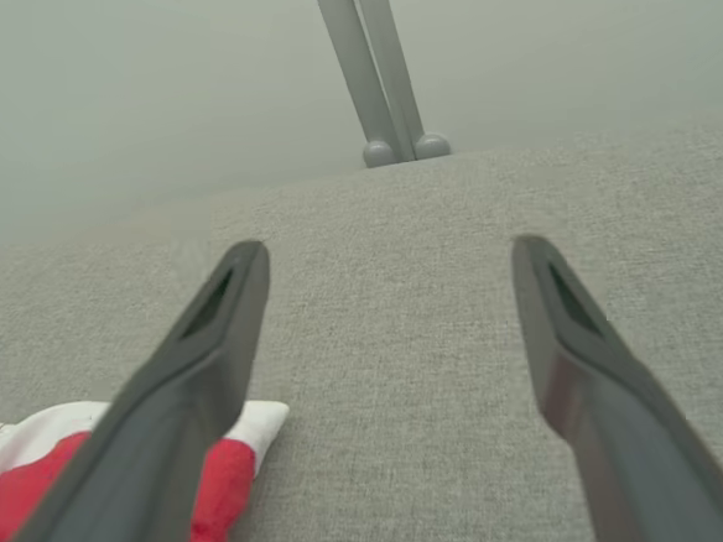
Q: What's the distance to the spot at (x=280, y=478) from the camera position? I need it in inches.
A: I'd estimate 9.6 inches.
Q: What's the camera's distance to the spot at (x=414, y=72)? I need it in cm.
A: That's 67.5 centimeters.
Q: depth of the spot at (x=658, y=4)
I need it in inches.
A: Approximately 22.7 inches.
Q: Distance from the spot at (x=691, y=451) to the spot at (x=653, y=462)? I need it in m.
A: Around 0.005 meters, point to point.
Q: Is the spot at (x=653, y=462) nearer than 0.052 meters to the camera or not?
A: no
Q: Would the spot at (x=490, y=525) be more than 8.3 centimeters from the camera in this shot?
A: yes
